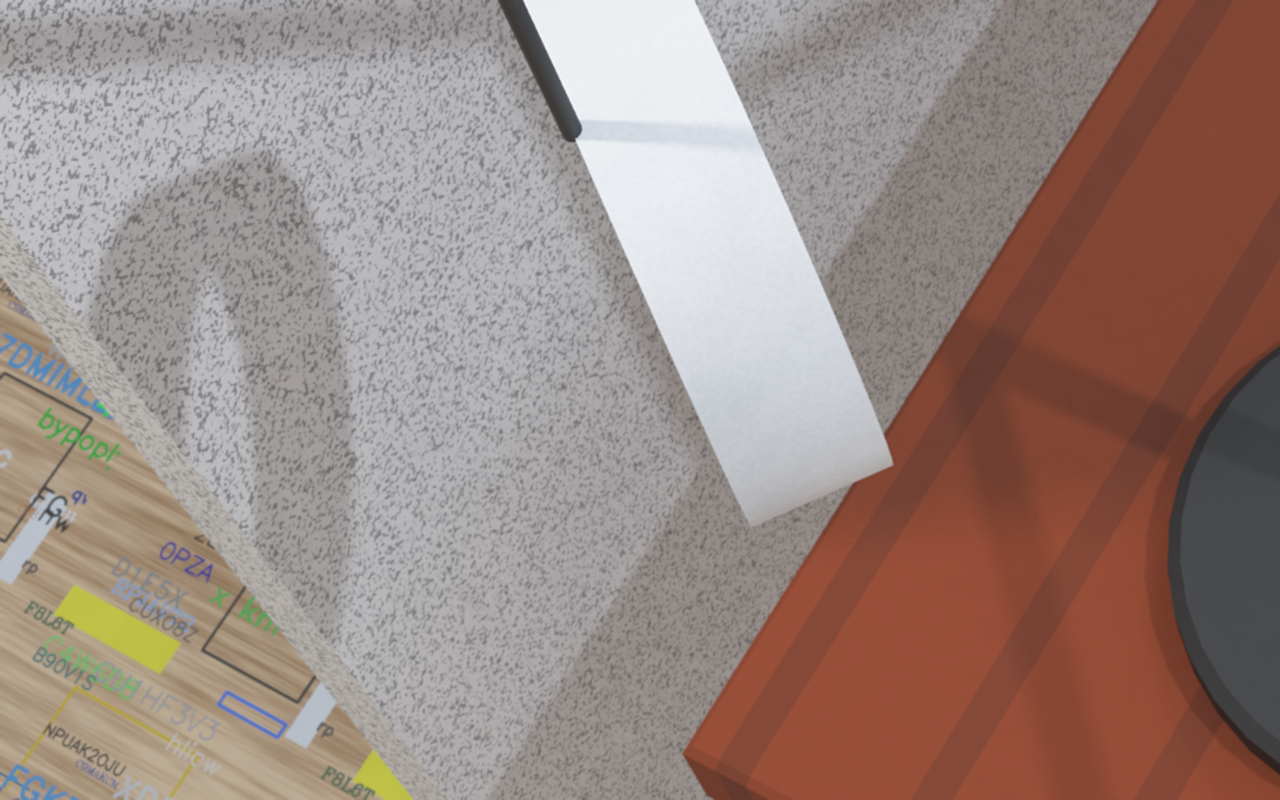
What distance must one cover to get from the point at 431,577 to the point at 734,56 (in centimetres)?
15.0

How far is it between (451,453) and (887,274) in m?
0.22

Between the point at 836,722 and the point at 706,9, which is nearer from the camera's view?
the point at 836,722

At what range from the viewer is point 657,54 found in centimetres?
53.7

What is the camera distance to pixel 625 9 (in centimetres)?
54.4

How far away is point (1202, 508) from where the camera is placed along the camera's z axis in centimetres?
77.7

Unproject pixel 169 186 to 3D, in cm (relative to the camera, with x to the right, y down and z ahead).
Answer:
(-9.3, -4.2, 72.5)

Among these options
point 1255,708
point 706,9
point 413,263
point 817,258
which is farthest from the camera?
point 817,258

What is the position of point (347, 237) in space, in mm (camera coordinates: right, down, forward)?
(-63, -35, 790)

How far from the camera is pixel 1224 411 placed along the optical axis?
2.579ft

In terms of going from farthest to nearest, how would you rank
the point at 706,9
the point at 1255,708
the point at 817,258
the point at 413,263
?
1. the point at 817,258
2. the point at 706,9
3. the point at 413,263
4. the point at 1255,708

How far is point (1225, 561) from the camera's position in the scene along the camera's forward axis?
770 millimetres

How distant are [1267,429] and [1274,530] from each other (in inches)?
0.93

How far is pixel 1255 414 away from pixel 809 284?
0.27 metres

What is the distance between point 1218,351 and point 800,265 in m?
0.30

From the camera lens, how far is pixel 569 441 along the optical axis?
92.3 centimetres

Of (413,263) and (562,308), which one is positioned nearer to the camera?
(413,263)

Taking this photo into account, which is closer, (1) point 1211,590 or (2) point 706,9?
(1) point 1211,590

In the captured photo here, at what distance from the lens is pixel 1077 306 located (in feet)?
2.69

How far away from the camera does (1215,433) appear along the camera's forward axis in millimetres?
784

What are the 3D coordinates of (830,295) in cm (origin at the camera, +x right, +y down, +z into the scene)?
(5.3, -2.9, 102.5)

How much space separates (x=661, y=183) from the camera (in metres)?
0.53

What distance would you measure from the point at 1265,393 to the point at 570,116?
29.6cm
